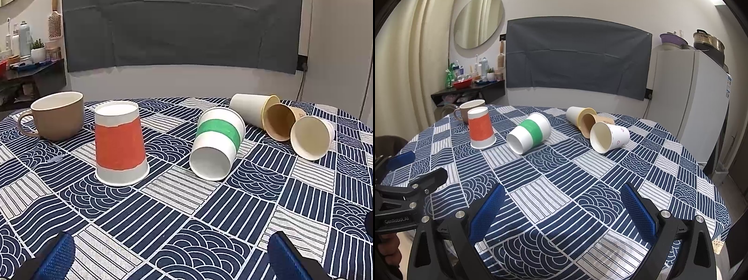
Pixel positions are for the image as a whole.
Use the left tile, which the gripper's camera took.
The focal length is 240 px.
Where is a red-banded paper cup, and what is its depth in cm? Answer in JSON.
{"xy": [119, 147], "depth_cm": 27.5}
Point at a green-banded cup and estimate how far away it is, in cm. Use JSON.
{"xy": [216, 147], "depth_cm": 27.9}
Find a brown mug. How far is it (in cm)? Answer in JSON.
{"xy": [55, 115], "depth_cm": 35.7}
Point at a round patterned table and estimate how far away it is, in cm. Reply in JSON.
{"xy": [171, 225], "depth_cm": 24.3}
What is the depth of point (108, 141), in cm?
27.1
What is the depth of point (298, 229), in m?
0.232
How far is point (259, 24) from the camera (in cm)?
95.0
